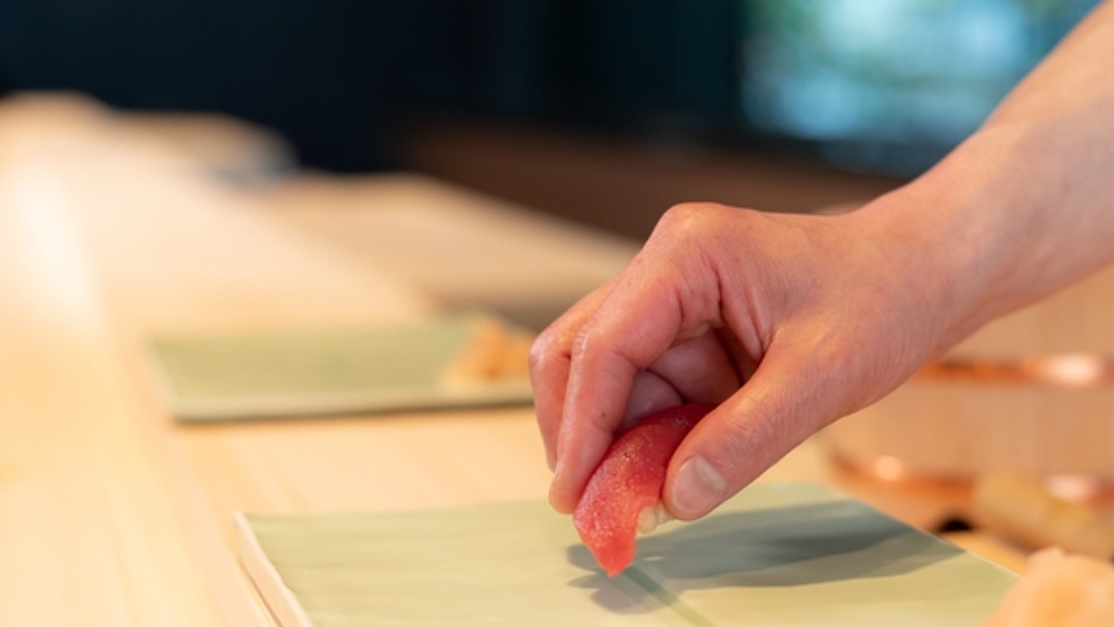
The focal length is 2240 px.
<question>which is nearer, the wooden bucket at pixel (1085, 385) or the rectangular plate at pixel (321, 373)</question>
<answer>The wooden bucket</answer>
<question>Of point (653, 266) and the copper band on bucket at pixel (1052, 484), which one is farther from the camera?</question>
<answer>The copper band on bucket at pixel (1052, 484)</answer>
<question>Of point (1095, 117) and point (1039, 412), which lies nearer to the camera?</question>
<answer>Point (1095, 117)</answer>
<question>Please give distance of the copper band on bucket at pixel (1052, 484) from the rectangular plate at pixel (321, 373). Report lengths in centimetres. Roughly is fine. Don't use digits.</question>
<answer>Thirty-seven centimetres</answer>
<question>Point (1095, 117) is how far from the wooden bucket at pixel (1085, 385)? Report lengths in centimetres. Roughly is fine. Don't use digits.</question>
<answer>Seventeen centimetres</answer>
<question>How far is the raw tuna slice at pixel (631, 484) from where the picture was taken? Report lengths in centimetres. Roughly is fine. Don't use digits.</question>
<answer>Seventy-three centimetres</answer>
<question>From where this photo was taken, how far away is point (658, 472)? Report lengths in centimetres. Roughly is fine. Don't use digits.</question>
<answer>Seventy-four centimetres</answer>
